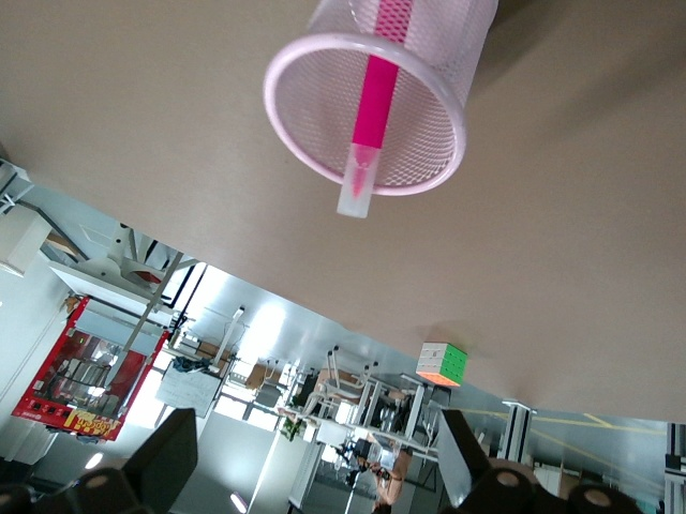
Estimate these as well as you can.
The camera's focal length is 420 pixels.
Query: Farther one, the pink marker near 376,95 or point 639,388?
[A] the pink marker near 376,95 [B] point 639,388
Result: B
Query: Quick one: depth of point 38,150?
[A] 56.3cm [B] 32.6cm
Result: A
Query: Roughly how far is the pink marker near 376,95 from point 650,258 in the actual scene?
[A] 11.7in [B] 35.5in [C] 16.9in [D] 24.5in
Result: A
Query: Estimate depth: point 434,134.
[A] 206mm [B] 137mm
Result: A
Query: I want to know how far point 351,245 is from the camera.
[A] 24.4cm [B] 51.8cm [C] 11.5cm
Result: B
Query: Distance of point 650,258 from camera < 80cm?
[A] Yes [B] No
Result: A
